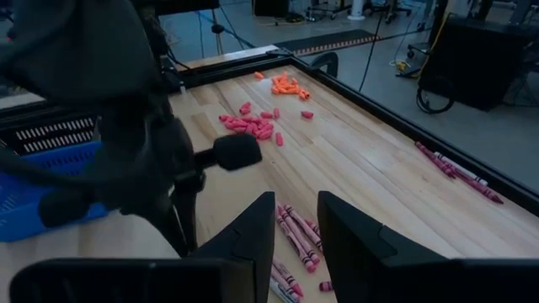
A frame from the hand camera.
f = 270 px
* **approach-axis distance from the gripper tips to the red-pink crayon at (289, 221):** 19 centimeters.
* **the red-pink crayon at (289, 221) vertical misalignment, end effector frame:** 14 centimeters down.
